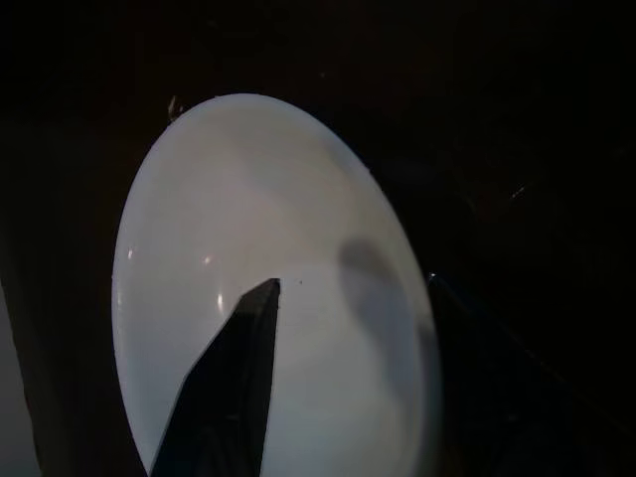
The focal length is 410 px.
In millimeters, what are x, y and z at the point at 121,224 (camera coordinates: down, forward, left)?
(-5, 184, 91)

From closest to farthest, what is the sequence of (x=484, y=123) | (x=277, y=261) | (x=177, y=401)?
(x=177, y=401) < (x=484, y=123) < (x=277, y=261)

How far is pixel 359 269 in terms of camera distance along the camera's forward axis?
0.125 m

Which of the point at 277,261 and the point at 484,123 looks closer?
the point at 484,123

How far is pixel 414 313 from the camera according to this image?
0.280 ft

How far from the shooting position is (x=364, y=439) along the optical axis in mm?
122

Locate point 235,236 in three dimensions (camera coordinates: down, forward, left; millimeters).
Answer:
(0, 162, 35)

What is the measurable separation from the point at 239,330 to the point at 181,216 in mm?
111

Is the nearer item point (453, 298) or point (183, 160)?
point (453, 298)

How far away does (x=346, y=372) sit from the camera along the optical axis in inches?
5.29

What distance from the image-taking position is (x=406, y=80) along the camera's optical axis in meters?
0.120

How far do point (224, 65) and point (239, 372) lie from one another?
13.8cm

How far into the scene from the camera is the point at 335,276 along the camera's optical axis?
135 mm

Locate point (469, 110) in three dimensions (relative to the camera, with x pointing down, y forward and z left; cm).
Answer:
(-3.3, 10.9, -4.0)

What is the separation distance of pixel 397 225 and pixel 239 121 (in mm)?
73

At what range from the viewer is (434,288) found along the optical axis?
0.277ft

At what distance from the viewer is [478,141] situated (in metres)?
0.108

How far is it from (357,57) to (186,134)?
69 millimetres

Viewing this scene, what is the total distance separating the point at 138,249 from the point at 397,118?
0.417 feet

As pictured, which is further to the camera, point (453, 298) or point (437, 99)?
point (437, 99)

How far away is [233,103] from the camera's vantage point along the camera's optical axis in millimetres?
132

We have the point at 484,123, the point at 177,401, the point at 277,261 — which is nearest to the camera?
the point at 177,401
